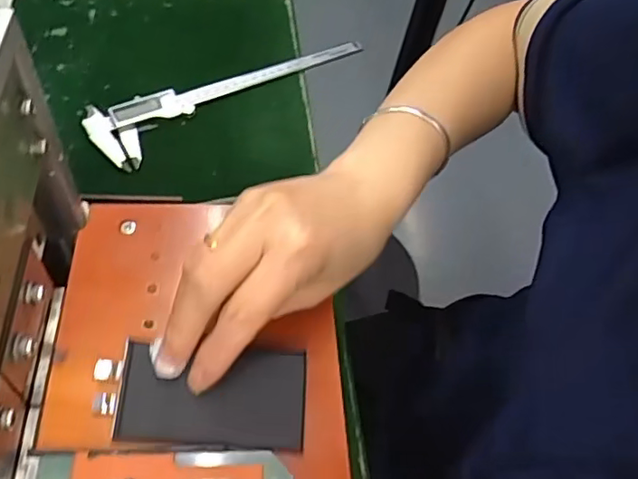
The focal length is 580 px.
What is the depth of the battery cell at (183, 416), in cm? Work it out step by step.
Opposite edges: (119, 392), (305, 401)
True size ~ 8.7 cm
Size in the image = sqrt((305 - 119)**2 + (401 - 392)**2) = 186 px
Distance from the camera = focal length * true size / size in the image = 580 * 8.7 / 186 = 27.1 cm
